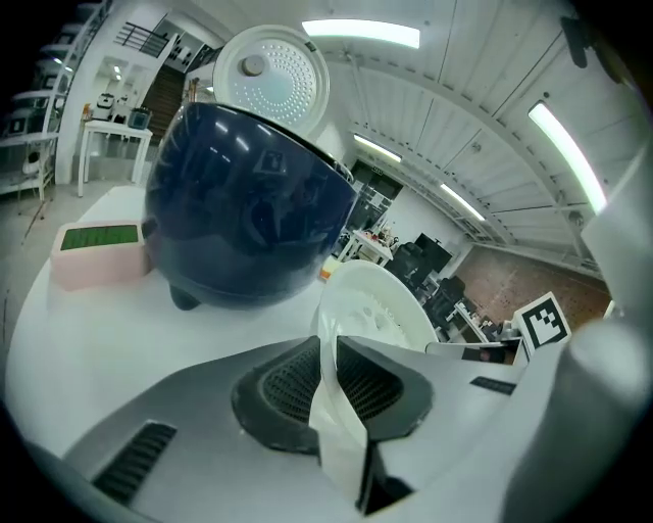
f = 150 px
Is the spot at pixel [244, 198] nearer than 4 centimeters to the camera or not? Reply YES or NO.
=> NO
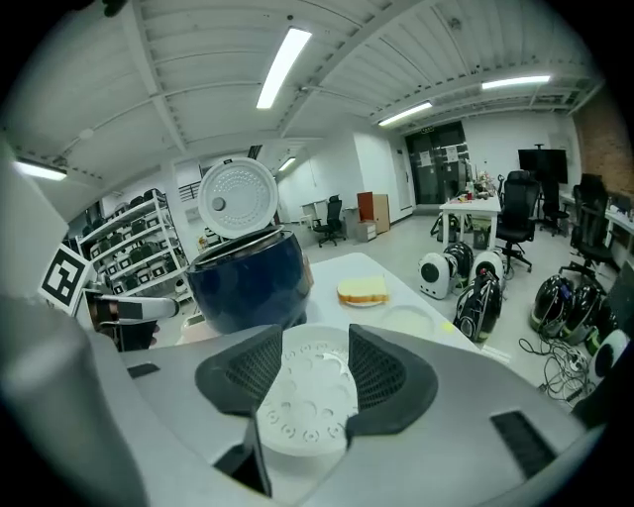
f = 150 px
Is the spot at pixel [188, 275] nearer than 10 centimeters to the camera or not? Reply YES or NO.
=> NO
